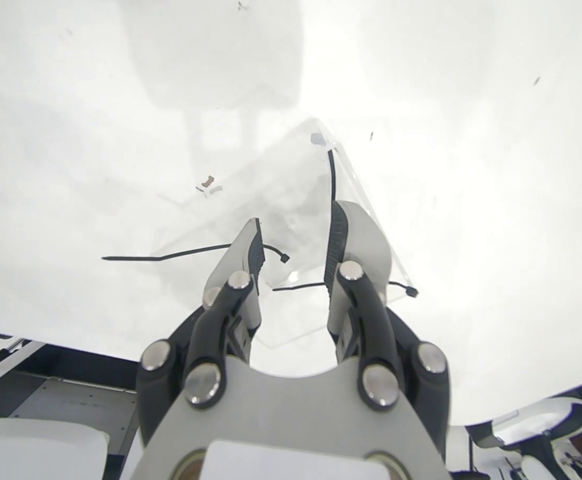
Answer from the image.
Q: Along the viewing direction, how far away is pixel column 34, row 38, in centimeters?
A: about 8.7 centimeters
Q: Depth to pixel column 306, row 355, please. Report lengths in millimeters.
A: about 244 millimeters
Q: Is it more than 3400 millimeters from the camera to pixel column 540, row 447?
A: no
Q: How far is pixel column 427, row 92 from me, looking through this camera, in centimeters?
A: about 10.2 centimeters
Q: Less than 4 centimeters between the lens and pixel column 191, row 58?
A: no
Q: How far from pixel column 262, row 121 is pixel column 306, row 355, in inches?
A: about 8.6 inches
